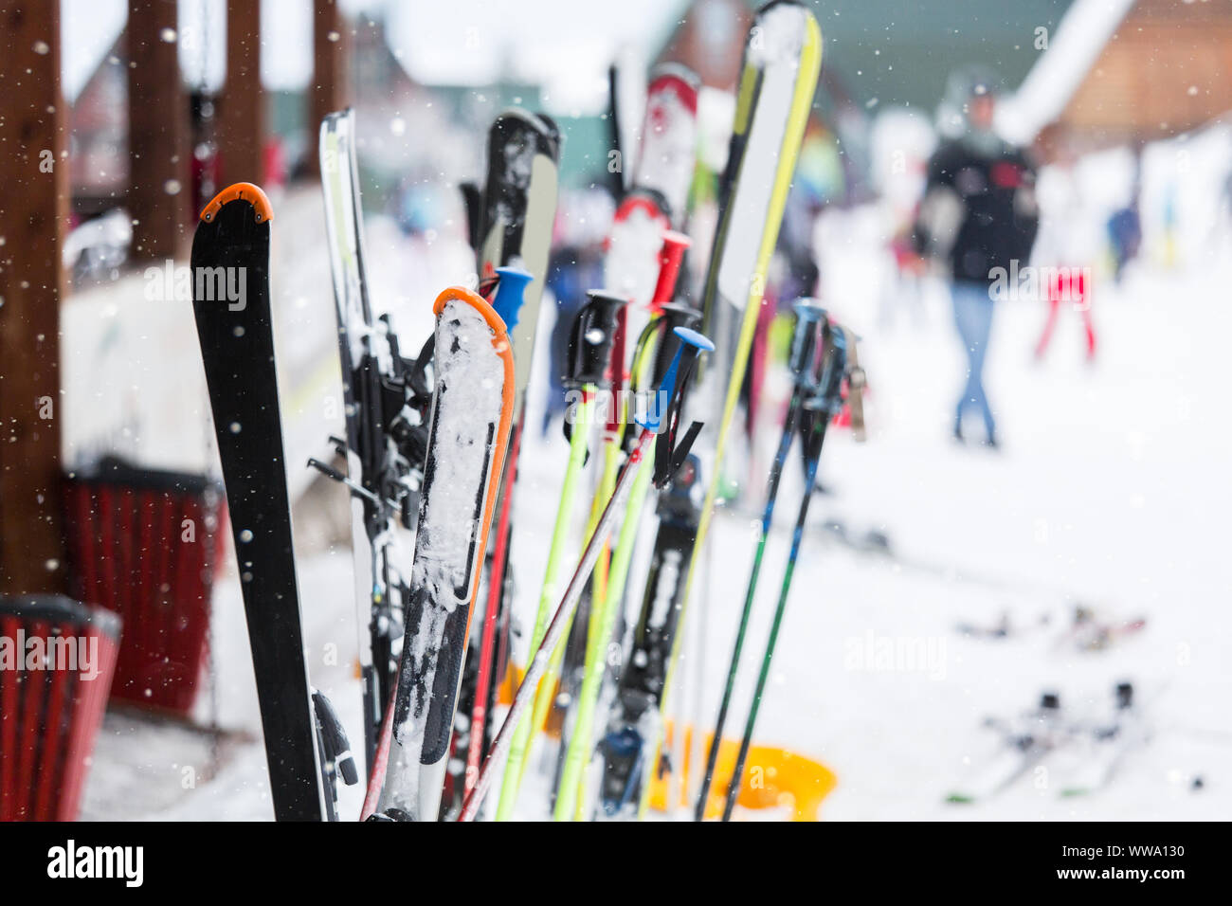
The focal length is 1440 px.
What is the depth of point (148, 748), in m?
3.238
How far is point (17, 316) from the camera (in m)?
2.990
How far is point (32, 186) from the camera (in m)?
2.956
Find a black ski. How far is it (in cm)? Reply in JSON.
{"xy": [257, 483], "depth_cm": 215.6}
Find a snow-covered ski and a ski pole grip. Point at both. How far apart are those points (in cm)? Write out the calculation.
Snow-covered ski: at (370, 430), depth ~ 222.1 cm
Ski pole grip: at (674, 377), depth ~ 214.8 cm
Difference across the image ~ 47.2 cm
Depth difference = 222.1 - 214.8 = 7.3 cm
Straight-line distance = sqrt(difference across the image**2 + depth difference**2) = sqrt(47.2**2 + 7.3**2) = 47.8 cm
